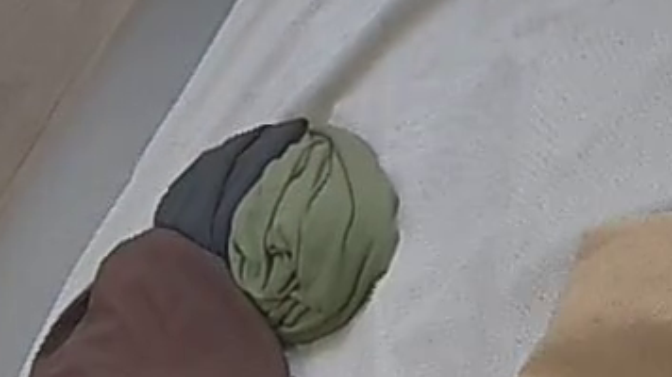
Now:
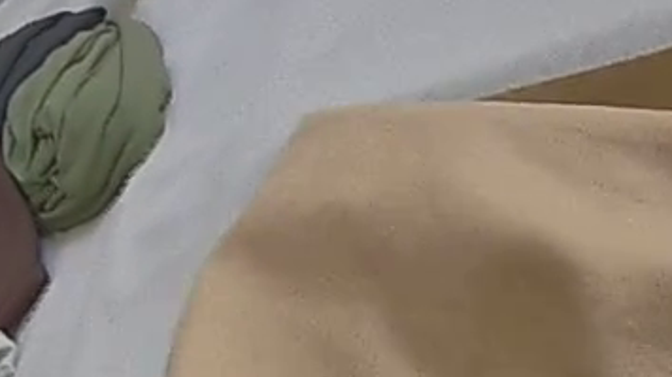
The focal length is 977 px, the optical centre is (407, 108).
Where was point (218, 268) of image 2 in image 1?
out of view
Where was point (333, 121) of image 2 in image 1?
[632, 235]
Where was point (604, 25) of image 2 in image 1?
out of view
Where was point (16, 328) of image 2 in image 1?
out of view
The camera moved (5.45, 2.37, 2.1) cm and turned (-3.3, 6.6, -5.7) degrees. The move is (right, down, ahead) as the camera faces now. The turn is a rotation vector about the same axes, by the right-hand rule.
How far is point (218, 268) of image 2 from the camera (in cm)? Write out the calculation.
Same point in image 1: out of view, so can't triangulate
Estimated depth: about 27.5 cm
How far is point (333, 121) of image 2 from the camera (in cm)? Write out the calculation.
Same point in image 1: (632, 235)
Lens distortion: small
Corrected for the turn = (632, 235) rotated by (3.3, -6.6, 5.7) degrees = (505, 192)
Disparity in x = 505 - 333 = 172 px
Pixels from centre = 505 - 407 = 98 px
Depth = (focal length * move right - pixels from centre * move ahead) / disparity = (977 * 5.45 - 98 * 2.1) / 172 = (5324.65 - 205.8) / 172 = 5118.85 / 172 = 29.8 cm
